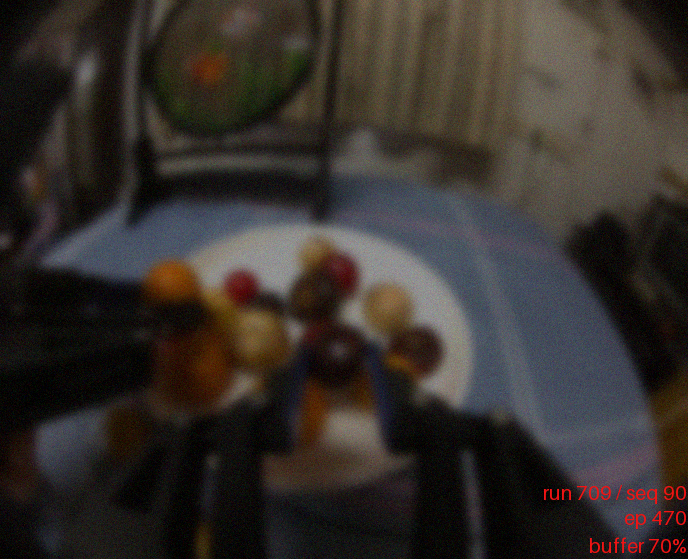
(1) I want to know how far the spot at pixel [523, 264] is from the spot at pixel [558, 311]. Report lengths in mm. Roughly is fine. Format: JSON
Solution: {"estimate_mm": 88}
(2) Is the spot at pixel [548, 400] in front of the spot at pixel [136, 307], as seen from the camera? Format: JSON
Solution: {"estimate": false}
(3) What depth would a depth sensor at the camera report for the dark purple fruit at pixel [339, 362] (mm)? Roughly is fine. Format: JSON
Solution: {"estimate_mm": 103}
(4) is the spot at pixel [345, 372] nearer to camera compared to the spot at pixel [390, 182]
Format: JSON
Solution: {"estimate": true}
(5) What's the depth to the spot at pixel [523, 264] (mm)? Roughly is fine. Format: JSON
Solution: {"estimate_mm": 295}
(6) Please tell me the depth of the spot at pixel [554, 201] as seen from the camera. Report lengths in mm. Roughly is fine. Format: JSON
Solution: {"estimate_mm": 806}
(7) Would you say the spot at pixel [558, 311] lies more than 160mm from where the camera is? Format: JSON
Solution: {"estimate": true}
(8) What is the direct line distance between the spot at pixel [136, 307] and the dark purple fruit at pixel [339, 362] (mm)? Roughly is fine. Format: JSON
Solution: {"estimate_mm": 90}
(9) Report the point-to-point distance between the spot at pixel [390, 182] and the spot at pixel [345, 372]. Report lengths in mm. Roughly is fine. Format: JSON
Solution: {"estimate_mm": 464}
